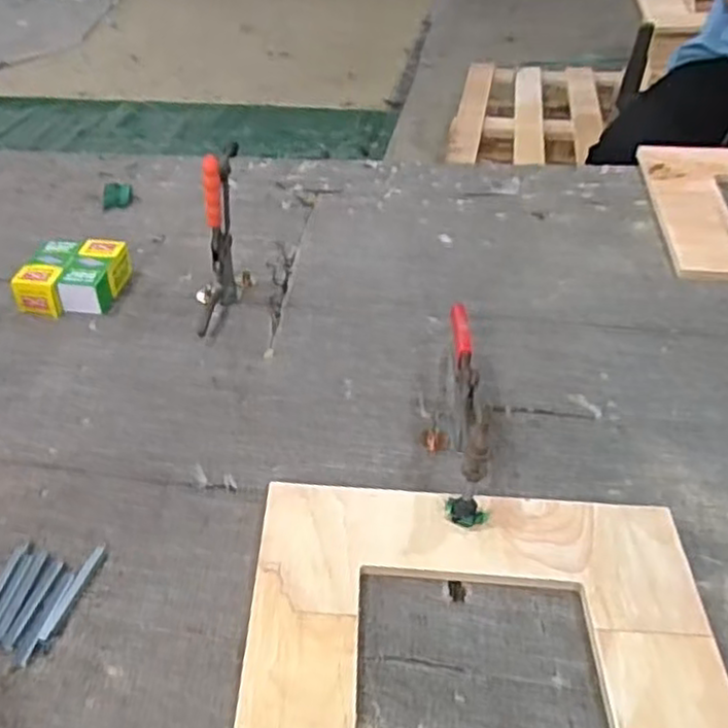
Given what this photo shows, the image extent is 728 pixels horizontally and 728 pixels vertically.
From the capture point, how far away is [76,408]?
0.86 m

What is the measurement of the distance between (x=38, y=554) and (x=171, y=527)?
136 mm

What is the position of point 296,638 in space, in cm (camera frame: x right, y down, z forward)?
(-6.0, 24.6, 62.0)

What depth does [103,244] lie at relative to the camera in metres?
1.07

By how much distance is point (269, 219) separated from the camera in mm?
1237

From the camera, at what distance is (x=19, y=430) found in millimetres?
824

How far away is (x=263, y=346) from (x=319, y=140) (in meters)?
1.91

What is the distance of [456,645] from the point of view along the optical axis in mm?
636

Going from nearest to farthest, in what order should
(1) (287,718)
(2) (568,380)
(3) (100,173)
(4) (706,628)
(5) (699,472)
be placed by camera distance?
(1) (287,718) < (4) (706,628) < (5) (699,472) < (2) (568,380) < (3) (100,173)

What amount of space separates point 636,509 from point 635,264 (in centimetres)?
51.5

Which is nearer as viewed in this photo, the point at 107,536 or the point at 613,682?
the point at 613,682

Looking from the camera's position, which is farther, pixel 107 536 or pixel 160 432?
pixel 160 432

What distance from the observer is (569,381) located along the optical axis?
0.93 m

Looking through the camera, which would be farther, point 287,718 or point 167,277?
point 167,277

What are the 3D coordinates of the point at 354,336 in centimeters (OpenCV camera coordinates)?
(-1.6, -3.5, 98.5)

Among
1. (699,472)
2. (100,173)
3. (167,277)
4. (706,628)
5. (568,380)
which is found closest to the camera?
(706,628)

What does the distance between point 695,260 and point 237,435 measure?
72.0 centimetres

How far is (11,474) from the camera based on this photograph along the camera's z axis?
0.77 meters

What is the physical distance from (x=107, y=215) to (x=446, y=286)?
58.9 centimetres

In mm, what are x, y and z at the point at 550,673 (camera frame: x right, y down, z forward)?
(160, 268, 619)

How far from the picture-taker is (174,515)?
739 millimetres

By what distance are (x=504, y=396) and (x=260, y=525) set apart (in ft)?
1.15

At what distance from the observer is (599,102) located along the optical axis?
2668 millimetres
